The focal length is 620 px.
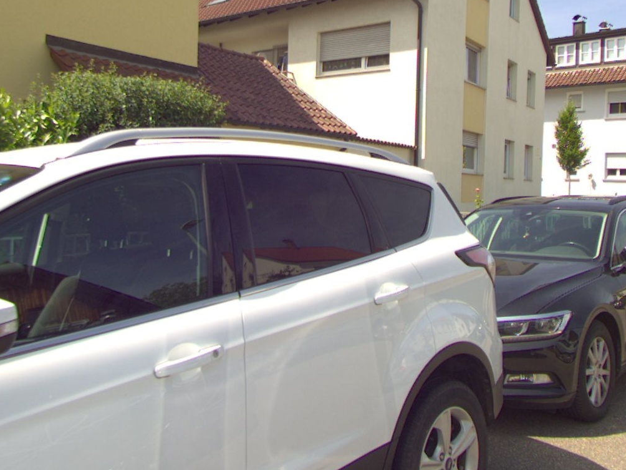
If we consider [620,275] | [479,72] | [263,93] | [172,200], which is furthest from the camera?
[479,72]

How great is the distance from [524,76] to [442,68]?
7.23m

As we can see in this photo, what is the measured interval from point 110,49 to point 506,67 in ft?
49.6

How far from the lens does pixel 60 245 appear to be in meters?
2.95

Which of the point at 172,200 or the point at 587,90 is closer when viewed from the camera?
the point at 172,200

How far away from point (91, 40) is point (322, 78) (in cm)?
909

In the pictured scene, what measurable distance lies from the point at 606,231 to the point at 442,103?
12579mm

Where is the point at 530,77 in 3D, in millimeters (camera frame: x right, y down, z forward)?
(8347, -5900, 24380)

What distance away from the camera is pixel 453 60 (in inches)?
696

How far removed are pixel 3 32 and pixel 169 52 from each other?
10.4 ft

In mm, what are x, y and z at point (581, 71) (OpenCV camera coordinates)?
(13223, -7835, 31449)

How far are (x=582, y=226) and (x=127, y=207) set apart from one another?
6280 mm

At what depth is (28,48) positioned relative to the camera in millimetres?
9317

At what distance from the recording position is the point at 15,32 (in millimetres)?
9153

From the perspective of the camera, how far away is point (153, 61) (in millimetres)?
11163

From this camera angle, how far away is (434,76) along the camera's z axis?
16.8m

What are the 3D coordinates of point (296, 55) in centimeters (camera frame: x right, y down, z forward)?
(-54, -530, 1870)

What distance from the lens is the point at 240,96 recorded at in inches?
479

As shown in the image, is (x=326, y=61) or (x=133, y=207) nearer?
(x=133, y=207)

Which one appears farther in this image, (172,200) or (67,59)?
(67,59)

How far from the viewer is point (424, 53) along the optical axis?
16.4 m

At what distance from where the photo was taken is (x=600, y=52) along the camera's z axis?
104 feet

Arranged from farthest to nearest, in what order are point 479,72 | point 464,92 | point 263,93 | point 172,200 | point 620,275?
point 479,72
point 464,92
point 263,93
point 620,275
point 172,200
